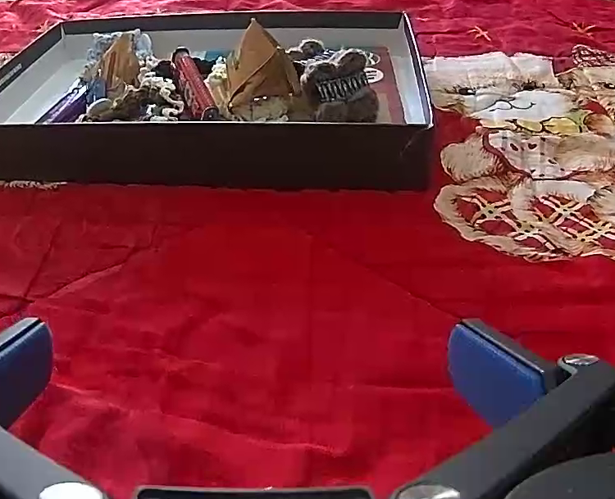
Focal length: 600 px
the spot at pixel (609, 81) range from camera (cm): 45
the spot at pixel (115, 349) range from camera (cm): 25
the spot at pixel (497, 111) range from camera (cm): 42
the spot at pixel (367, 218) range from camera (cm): 32
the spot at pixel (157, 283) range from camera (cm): 29
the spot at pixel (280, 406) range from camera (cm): 23
